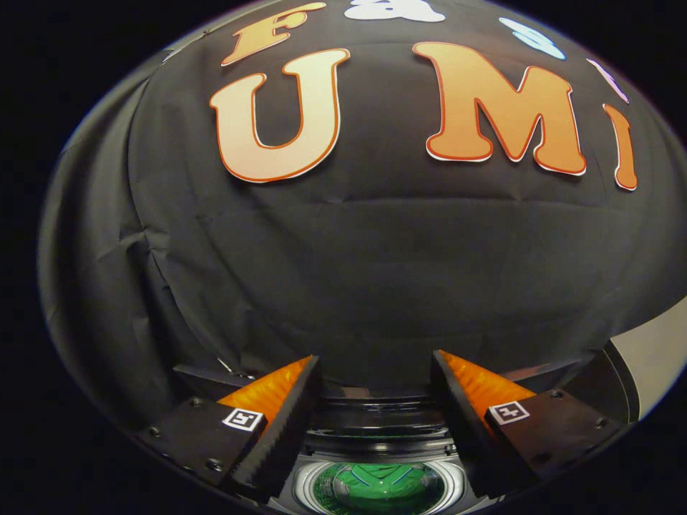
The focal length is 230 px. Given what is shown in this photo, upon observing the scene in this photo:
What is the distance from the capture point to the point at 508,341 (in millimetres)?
505

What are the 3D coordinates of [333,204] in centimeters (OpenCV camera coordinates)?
(-2.1, -11.7, 44.0)

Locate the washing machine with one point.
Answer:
(378, 436)

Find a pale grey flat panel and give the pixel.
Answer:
(658,350)

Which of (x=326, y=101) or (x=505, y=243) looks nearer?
(x=326, y=101)

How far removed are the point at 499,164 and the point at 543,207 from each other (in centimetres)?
15.0

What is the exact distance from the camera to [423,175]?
373 mm

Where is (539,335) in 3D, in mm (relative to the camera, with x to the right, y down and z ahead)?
(592, 281, 474)

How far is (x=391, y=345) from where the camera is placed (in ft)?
1.931

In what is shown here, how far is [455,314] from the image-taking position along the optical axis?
1.639ft

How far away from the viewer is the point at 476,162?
13.15 inches

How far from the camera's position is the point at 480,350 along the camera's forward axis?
53.8 centimetres

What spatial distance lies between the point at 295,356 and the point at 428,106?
0.871 m

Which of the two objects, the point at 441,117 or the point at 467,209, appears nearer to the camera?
the point at 441,117

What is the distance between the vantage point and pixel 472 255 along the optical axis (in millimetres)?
425

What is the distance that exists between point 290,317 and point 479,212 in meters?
0.565

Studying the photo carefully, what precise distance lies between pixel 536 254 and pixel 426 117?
410 mm

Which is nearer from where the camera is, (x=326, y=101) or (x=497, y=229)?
(x=326, y=101)

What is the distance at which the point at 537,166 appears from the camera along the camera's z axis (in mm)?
297
